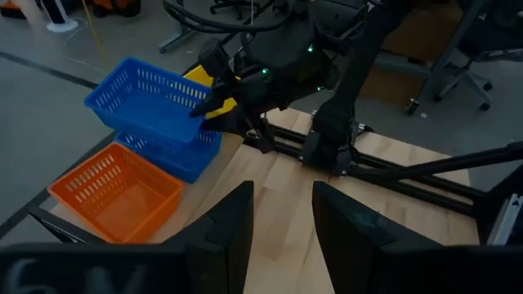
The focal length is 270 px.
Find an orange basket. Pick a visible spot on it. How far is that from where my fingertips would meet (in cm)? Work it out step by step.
Where the fingertips would meet: pixel (287, 195), depth: about 11.0 cm
Orange basket: pixel (118, 192), depth: about 41.6 cm
Ahead = object depth - fingertip depth = 41.6 - 11.0 = 30.6 cm
Right of the fingertips: about -23.9 cm
Down from the fingertips: about 4.9 cm
Distance = sqrt(ahead^2 + right^2 + down^2) = sqrt(30.6^2 + (-23.9)^2 + 4.9^2) = 39.1 cm
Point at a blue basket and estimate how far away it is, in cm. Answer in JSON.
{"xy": [142, 101], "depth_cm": 48.7}
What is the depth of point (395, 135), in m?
2.111
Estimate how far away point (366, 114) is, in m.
2.271
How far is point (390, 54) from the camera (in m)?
2.213
